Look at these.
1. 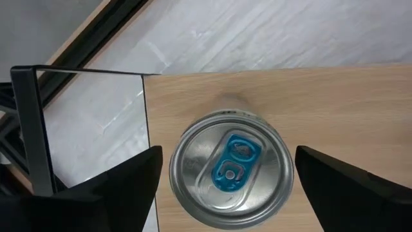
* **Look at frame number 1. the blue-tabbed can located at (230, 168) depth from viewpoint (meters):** 0.087
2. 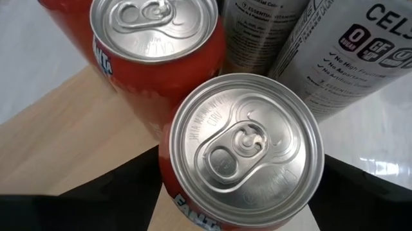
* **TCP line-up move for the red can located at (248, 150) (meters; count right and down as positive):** [+0.004, -0.019]
